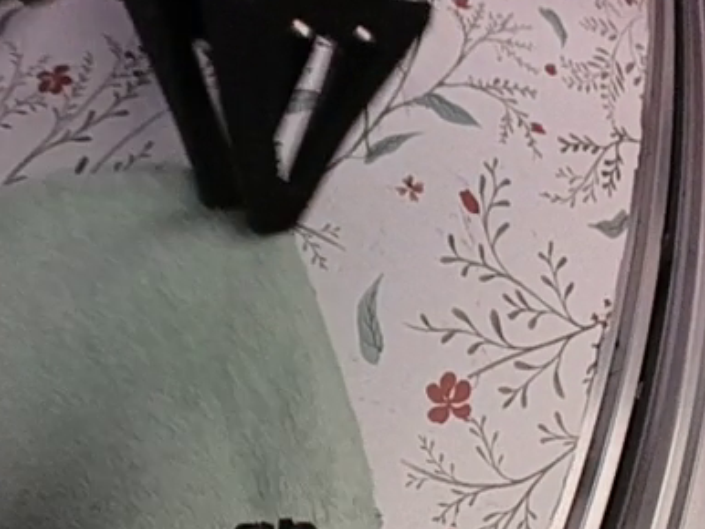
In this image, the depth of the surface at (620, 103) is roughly 31 cm.
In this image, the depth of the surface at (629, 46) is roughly 33 cm.
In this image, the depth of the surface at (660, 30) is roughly 36 cm.
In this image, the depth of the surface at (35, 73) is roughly 20 cm.
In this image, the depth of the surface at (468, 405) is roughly 21 cm.
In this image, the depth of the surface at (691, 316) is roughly 27 cm.
